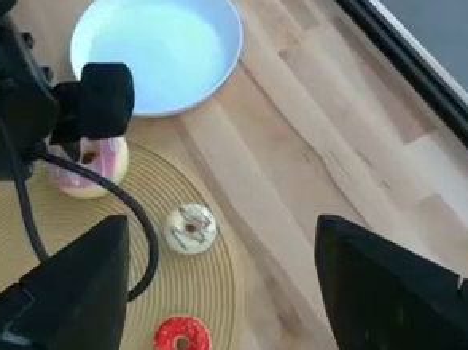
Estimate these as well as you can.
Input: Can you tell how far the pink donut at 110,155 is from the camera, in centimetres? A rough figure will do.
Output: Roughly 51cm.
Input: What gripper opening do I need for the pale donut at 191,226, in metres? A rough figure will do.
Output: Best guess: 0.05m.
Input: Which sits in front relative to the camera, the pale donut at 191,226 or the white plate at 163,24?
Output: The pale donut, it seems.
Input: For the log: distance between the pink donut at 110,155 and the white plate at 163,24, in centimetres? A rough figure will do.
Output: Somewhere around 19cm.
